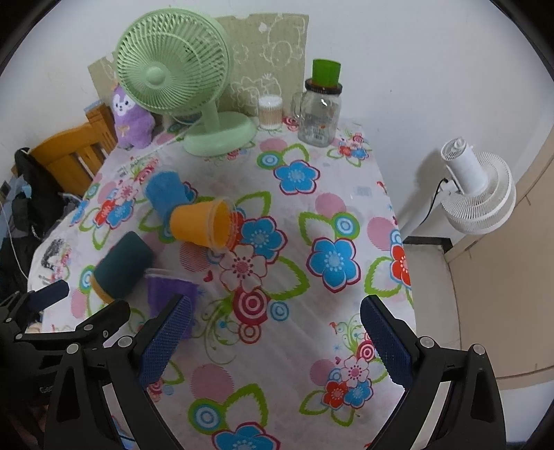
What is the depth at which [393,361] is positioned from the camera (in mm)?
71

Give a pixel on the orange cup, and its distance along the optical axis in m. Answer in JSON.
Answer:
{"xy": [200, 227], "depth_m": 0.263}

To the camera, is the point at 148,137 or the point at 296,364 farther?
the point at 148,137

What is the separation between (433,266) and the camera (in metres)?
1.066

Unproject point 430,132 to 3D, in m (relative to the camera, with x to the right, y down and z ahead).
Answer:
(0.490, -0.331, 0.479)

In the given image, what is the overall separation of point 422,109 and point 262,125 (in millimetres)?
468

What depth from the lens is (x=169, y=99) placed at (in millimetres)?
269

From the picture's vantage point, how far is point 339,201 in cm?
35.9

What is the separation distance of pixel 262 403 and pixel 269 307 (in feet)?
0.436

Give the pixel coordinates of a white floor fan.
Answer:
[476,189]

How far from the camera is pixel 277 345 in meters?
0.247

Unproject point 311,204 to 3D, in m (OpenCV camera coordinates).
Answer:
(0.061, -0.055, 0.355)

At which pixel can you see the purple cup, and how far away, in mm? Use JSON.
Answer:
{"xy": [166, 293], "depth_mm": 226}

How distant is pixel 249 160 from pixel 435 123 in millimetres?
580

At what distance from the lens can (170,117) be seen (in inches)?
19.58

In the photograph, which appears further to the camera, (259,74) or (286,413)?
(259,74)

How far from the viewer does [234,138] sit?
1.409 feet

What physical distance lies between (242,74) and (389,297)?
0.559 meters

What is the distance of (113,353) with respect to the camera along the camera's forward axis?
5.7cm

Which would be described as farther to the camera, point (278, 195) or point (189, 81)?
point (278, 195)
